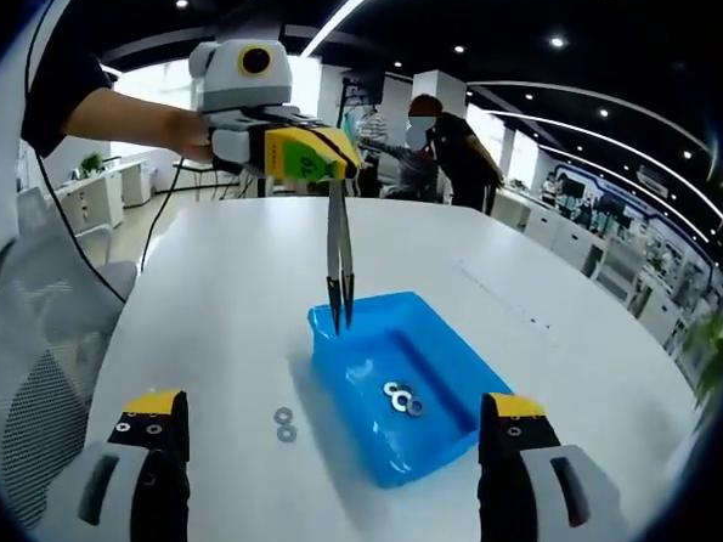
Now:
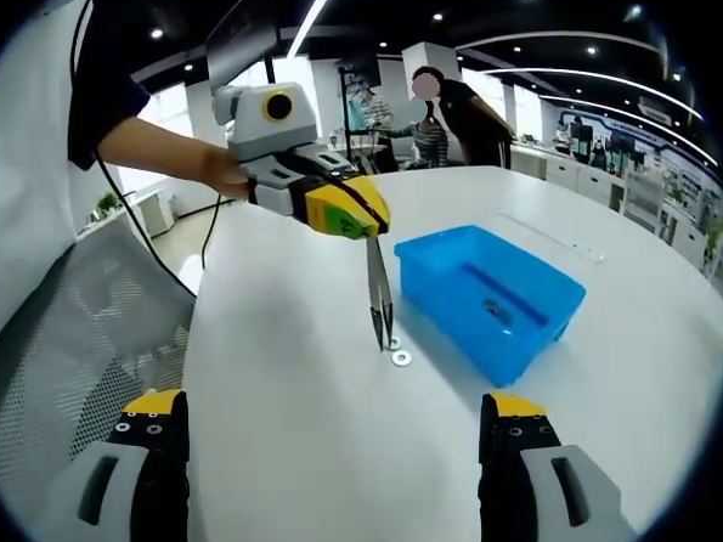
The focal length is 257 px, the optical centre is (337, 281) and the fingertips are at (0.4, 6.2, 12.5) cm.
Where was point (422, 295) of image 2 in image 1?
[329, 366]
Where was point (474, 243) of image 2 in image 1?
[409, 312]
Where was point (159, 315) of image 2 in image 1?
[85, 320]
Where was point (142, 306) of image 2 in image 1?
[71, 310]
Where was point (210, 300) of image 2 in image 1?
[138, 309]
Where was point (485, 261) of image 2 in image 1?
[416, 334]
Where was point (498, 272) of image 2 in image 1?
[428, 350]
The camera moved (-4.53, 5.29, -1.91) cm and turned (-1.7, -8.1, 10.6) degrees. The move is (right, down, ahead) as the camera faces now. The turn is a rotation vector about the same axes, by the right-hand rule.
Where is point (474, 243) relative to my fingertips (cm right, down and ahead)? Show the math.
In image 1: (409, 312)
Lens distortion: too large to triangulate
Depth ≈ 27.8 cm
Right of the camera ≈ 16.6 cm
Down from the camera ≈ -4.6 cm
From the fingertips = (right, down, depth) - fingertips = (16.6, -4.6, 27.8) - (0.4, 6.2, 12.5) = (16.2, -10.8, 15.3) cm
Would the fingertips close on that exact spot? no
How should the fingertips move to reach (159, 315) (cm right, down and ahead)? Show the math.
In image 1: (85, 320)
Lens distortion: too large to triangulate
Depth ≈ 26.2 cm
Right of the camera ≈ -22.1 cm
Down from the camera ≈ 4.2 cm
From the fingertips = (right, down, depth) - fingertips = (-22.1, 4.2, 26.2) - (0.4, 6.2, 12.5) = (-22.5, -2.0, 13.7) cm
Would the fingertips close on that exact spot? no
